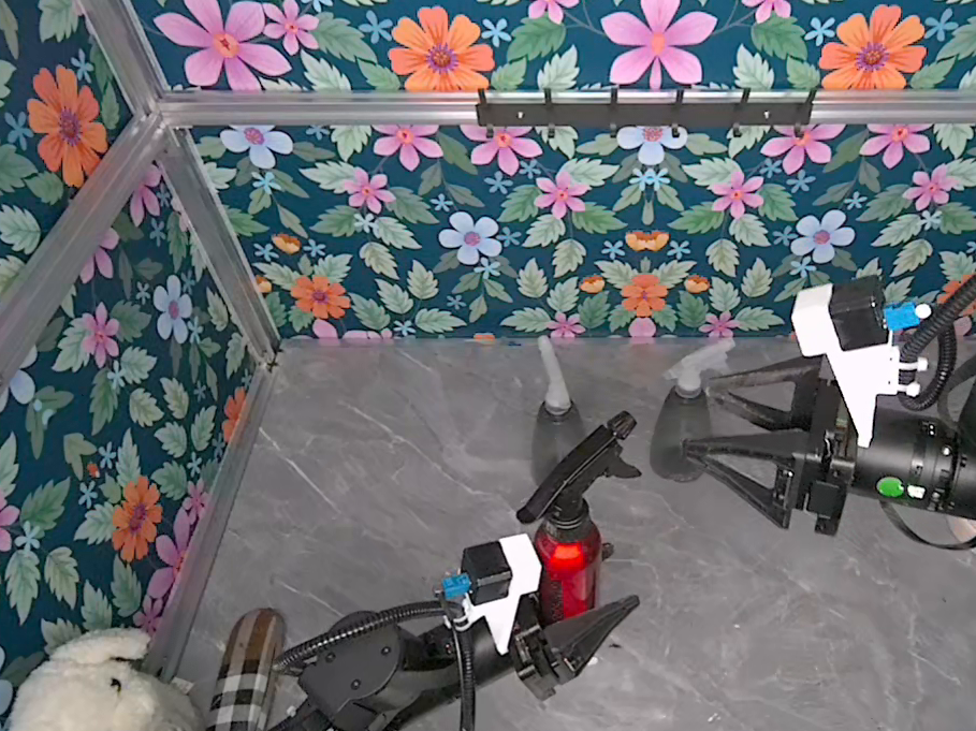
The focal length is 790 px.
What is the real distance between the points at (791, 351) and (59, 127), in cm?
97.3
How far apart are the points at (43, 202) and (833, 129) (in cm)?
89.2
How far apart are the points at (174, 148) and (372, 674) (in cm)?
78.5
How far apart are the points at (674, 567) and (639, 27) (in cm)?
64.1
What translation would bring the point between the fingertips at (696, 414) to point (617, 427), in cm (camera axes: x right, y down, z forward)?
-5.2, 0.8, -2.2
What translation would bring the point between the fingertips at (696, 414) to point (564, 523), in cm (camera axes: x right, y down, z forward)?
-8.6, 7.0, -1.0
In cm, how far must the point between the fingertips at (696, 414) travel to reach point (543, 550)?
13.8
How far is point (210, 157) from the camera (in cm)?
101.8
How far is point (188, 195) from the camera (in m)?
1.029
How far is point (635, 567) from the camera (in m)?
0.981
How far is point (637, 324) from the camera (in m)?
1.243
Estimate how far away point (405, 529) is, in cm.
103.2
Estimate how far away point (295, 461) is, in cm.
109.3
